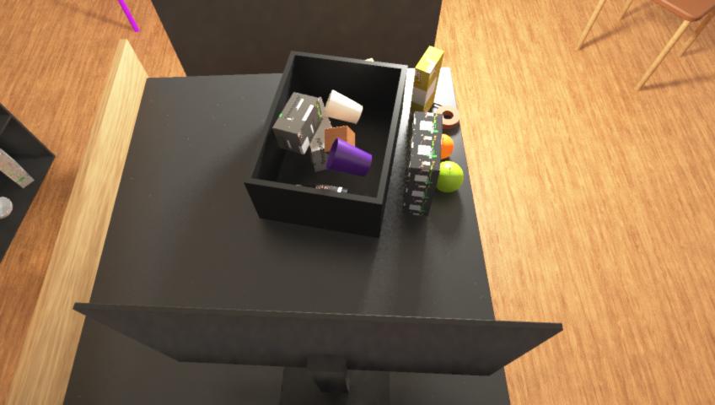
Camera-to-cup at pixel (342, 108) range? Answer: 111.2 cm
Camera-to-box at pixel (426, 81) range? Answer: 112.3 cm
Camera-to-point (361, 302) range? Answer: 101.4 cm
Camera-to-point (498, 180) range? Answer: 209.0 cm
